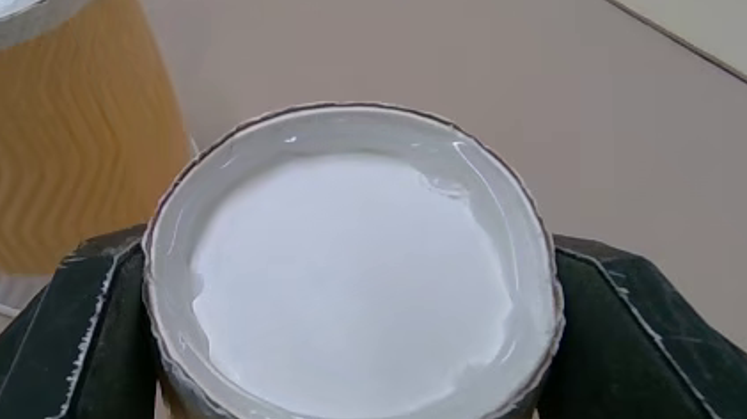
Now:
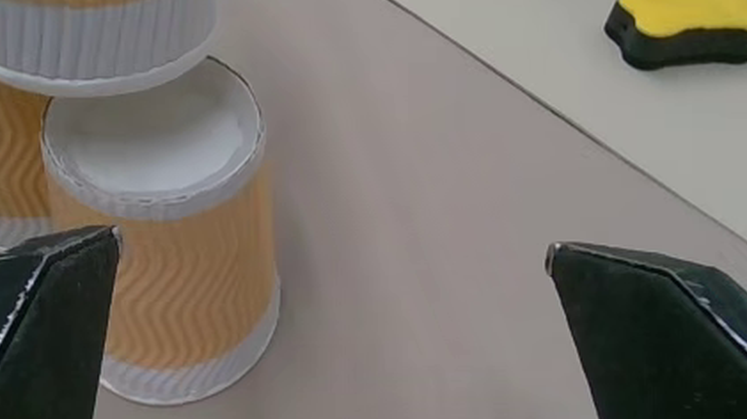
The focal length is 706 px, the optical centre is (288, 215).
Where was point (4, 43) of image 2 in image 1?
moved
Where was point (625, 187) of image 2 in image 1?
out of view
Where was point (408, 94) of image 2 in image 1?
[516, 51]
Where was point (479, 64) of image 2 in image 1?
[603, 4]
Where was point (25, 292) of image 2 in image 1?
on the gripper
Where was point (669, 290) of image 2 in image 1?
on the gripper
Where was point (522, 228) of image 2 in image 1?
[684, 224]
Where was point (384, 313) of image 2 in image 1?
hidden
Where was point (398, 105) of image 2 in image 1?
[503, 66]
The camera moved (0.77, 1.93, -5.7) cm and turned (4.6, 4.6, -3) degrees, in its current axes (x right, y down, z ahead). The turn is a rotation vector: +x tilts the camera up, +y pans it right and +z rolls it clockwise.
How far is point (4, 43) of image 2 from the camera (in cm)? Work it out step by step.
Match in image 1: it moved, so can't triangulate
Depth ≈ 14.4 cm
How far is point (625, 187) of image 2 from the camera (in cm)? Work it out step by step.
Match in image 1: out of view, so can't triangulate
Depth ≈ 27.5 cm
